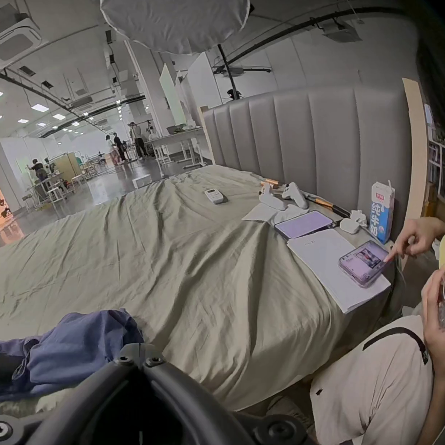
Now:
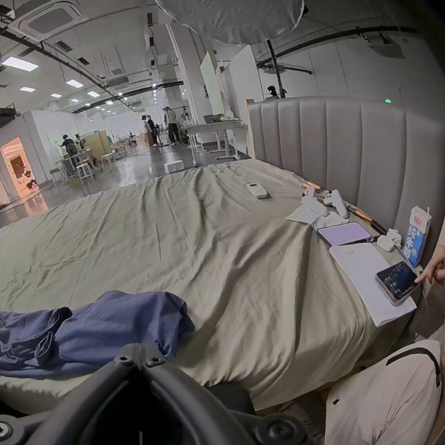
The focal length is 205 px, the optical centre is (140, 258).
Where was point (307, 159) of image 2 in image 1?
[262, 156]
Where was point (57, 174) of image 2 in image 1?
[30, 200]
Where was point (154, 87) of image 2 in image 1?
[118, 104]
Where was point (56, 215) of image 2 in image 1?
[27, 243]
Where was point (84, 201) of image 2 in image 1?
[53, 226]
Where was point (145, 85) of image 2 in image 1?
[108, 103]
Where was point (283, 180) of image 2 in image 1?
[241, 181]
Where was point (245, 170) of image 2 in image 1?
[204, 177]
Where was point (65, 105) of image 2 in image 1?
[32, 130]
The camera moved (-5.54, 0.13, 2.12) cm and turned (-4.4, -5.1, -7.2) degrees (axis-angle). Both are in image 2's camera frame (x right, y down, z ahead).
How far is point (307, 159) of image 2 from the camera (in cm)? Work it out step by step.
Same point in image 1: (262, 156)
Lens distortion: too large to triangulate
Depth ≈ 57.1 cm
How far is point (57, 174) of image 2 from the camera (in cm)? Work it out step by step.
Same point in image 1: (30, 200)
Lens distortion: too large to triangulate
Depth ≈ 615.2 cm
